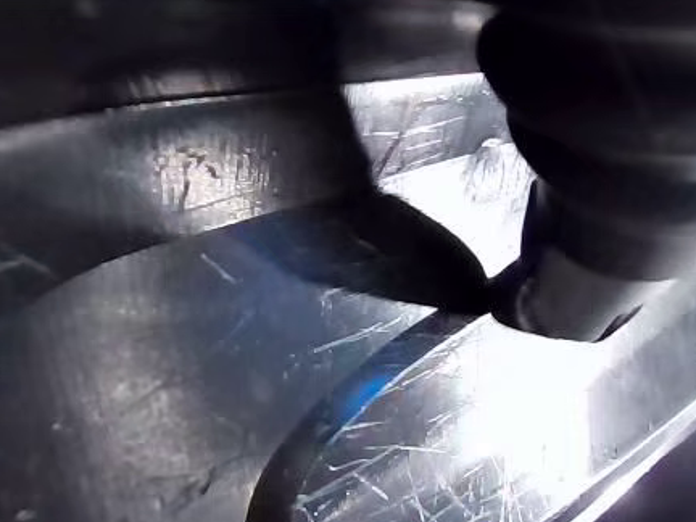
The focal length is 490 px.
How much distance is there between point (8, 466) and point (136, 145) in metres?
0.051

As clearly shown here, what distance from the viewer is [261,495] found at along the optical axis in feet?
0.335

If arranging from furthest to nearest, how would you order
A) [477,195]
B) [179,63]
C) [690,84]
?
1. [477,195]
2. [179,63]
3. [690,84]

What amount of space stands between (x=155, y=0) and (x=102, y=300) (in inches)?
1.67

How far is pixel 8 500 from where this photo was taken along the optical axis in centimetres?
8.4

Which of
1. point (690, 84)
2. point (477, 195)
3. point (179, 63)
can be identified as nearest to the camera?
point (690, 84)

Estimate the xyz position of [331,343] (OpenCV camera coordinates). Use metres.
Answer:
(-0.003, 0.015, 0.094)

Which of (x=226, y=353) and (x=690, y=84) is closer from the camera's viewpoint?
(x=690, y=84)

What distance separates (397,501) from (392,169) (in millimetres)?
72

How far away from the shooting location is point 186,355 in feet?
0.285

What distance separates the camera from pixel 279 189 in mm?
82

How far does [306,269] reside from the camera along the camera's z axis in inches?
3.44

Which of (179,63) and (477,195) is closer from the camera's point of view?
(179,63)

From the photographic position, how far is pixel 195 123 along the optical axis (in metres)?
0.076

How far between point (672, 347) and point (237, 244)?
0.155 metres

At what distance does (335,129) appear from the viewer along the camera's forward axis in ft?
0.271

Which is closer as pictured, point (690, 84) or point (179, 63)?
point (690, 84)

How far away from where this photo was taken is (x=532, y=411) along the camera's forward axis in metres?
0.122

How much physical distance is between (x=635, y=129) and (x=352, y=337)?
0.061 m

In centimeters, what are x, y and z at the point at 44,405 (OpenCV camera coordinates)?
(-4.4, 2.1, 8.2)

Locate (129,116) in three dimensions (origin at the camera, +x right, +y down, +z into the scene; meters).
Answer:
(-0.030, -0.021, 0.073)

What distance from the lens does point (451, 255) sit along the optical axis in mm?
99
